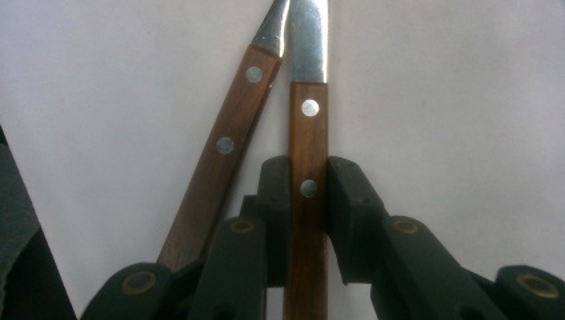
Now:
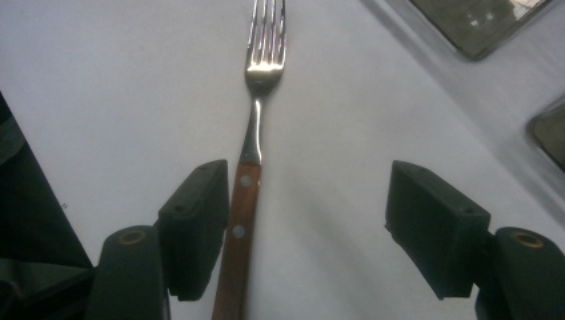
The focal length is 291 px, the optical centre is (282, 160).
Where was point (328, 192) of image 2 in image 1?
[364, 128]
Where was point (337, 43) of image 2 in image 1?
out of view
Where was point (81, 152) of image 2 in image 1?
out of view
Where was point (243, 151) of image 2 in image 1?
[259, 35]
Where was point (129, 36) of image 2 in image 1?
out of view
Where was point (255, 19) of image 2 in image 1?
out of view
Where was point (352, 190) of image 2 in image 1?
[397, 133]
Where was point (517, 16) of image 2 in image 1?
out of view
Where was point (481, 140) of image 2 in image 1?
out of view
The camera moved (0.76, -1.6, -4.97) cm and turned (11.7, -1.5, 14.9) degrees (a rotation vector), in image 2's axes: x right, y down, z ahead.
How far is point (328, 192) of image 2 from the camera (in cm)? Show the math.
Match in image 1: (364, 128)
Lens distortion: small
Corrected for the turn = (364, 128) rotated by (-11.7, 1.5, -14.9) degrees = (368, 166)
Parallax in x = 368 - 328 = 40 px
Pixels from centre = 368 - 282 = 86 px
Depth = (focal length * move right - pixels from centre * move ahead) / parallax = (291 * 0.76 - 86 * (-4.97)) / 40 = (221.16 - (-427.42)) / 40 = 648.58 / 40 = 16.2 cm
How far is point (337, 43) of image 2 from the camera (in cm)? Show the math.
Match in image 1: out of view, so can't triangulate
Depth: about 18.4 cm
